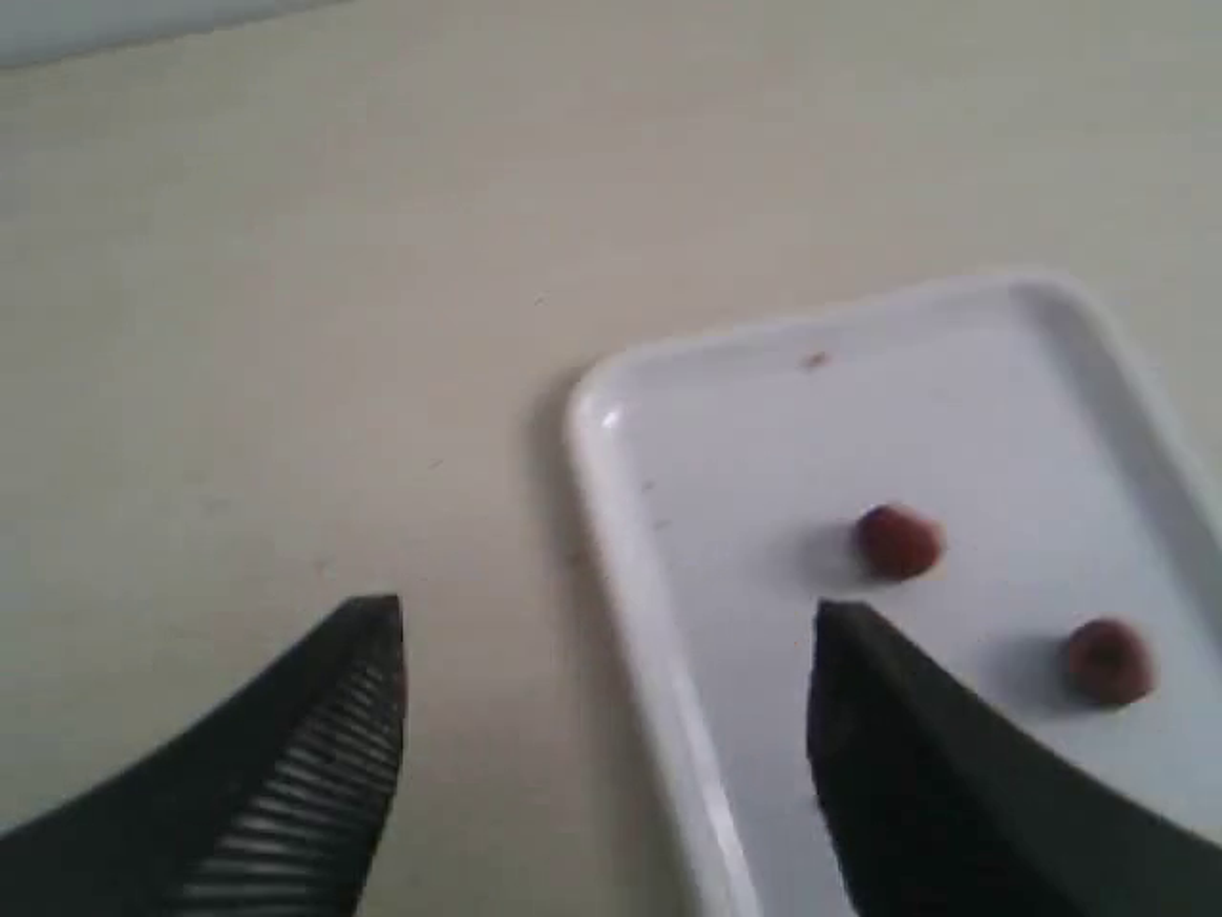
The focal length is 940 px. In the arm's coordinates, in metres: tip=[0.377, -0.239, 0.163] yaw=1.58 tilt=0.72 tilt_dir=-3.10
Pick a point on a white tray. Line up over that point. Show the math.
White tray: pixel (986, 402)
Going straight down, the gripper lands at: (626, 729)
Error right in the image ≈ 0.131 m
Error up in the image ≈ 0.114 m
Image right, in the arm's axes = (cos(yaw), sin(yaw)) = (cos(1.58), sin(1.58)) = (-0.009, 1.000)
Image up, in the arm's axes = (-sin(yaw), cos(yaw)) = (-1.000, -0.009)
Move = error right × image right + error up × image up = 0.131 × (-0.009, 1.000) + 0.114 × (-1.000, -0.009) = (-0.115, 0.130) m
New position = tip + move = (0.377, -0.239) + (-0.115, 0.130) = (0.262, -0.109) m
Length of the move = √((-0.115)² + 0.130²) = 0.174 m
Lined up before the move (within 0.02 m)? 0.174 ≥ 0.02, so no
